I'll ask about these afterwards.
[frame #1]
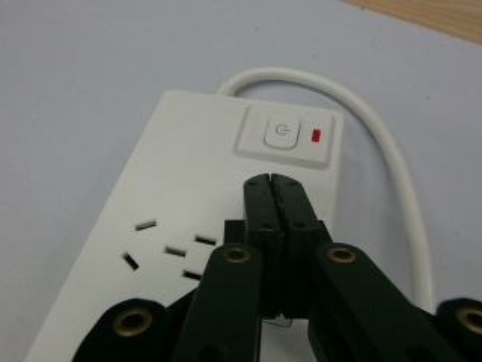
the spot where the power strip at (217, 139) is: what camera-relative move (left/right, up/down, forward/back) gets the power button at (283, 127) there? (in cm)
2.7 cm left, 0.5 cm down, 0.2 cm forward.
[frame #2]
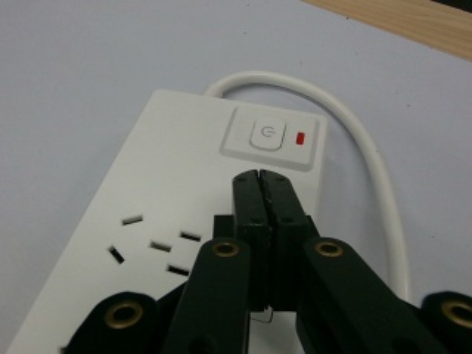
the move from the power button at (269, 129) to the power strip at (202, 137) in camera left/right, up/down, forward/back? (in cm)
2.8 cm left, 0.4 cm down, 0.2 cm forward.
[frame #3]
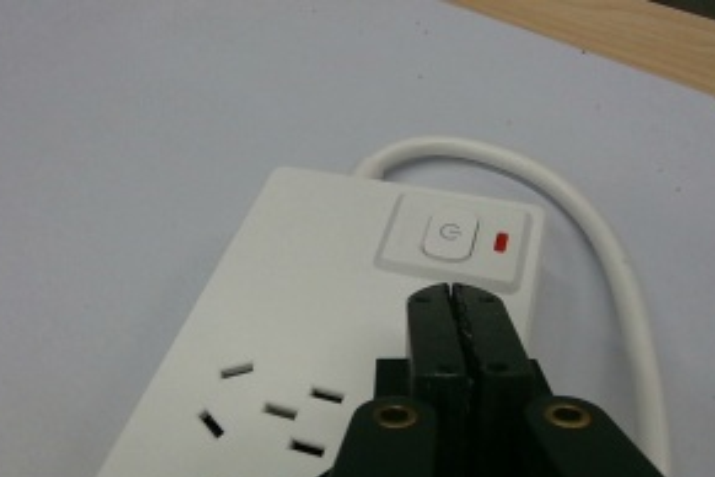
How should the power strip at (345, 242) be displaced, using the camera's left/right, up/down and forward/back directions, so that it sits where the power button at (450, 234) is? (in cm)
2.9 cm right, 0.2 cm up, 0.3 cm back.
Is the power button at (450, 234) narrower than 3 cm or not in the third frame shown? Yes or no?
Yes.
